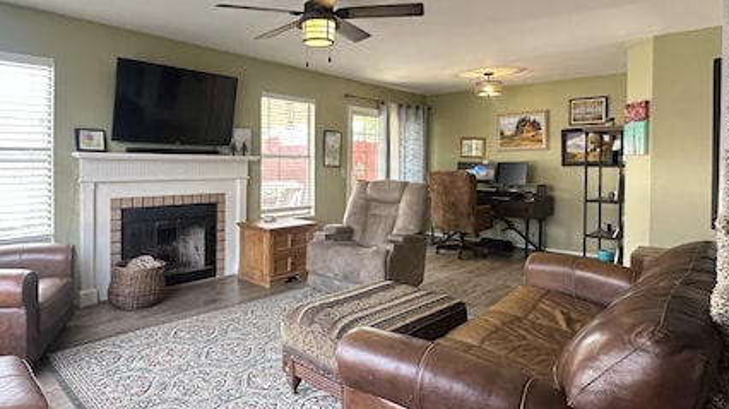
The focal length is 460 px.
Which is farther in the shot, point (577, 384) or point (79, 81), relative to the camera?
point (79, 81)

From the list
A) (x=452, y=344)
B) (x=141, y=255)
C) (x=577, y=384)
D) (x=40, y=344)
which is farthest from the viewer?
(x=141, y=255)

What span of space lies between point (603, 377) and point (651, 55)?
400 cm

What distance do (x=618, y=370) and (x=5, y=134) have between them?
12.6ft

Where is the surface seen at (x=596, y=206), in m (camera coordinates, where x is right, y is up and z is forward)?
(2.94, 0.01, 6.47)

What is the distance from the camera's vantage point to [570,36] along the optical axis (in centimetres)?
428

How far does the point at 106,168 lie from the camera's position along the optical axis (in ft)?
11.7

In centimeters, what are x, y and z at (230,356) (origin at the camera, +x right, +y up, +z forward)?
(-83, -92, 276)

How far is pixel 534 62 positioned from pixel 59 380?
5223 mm

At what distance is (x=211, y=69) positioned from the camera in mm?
4341

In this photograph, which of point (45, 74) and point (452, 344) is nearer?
point (452, 344)

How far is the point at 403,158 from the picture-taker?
281 inches

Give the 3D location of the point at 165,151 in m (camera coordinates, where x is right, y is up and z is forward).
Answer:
(-1.89, 0.50, 4.05)

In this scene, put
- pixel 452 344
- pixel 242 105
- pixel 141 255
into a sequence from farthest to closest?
pixel 242 105 > pixel 141 255 > pixel 452 344

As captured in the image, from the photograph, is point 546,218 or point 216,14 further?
point 546,218

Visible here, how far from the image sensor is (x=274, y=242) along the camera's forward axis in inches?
169

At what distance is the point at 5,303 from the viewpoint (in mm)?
2154

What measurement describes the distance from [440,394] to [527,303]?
1.35 metres

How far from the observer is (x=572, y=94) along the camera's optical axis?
6.42 meters

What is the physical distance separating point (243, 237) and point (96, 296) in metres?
1.45

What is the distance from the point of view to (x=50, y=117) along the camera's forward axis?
3.25 meters

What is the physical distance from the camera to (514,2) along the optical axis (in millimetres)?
3313

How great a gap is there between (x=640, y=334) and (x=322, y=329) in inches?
54.0
